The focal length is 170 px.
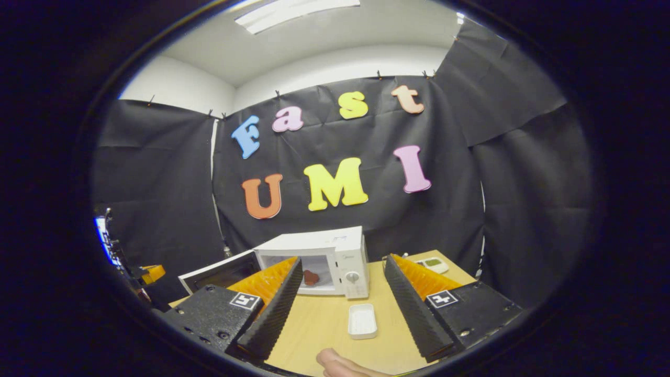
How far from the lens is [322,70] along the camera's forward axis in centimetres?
129.3

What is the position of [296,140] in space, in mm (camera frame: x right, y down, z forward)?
(-276, -378, 1032)

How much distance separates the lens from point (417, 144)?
2.928ft

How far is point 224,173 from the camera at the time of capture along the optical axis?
3.487 ft

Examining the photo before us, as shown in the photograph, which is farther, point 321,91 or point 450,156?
point 321,91

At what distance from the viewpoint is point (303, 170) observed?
1.012 m

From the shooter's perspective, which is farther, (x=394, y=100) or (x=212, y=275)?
(x=394, y=100)

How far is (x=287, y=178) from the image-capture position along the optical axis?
3.337ft

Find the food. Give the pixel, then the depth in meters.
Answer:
(310, 277), 0.637 meters

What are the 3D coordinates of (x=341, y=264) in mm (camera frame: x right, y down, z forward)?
(11, 265, 492)

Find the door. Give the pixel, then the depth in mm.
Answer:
[220,272], 389 mm

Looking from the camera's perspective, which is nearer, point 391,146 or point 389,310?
point 389,310

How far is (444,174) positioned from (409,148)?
0.281 meters

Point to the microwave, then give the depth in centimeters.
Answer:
(339, 246), 52.0 centimeters

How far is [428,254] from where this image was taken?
729mm

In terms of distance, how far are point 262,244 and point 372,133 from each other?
36.25 inches

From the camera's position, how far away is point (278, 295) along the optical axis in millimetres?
84

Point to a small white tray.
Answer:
(361, 321)

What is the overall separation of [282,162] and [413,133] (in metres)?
0.854

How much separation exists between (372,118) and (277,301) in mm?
1113

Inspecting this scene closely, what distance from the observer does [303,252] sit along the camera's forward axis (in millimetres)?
547
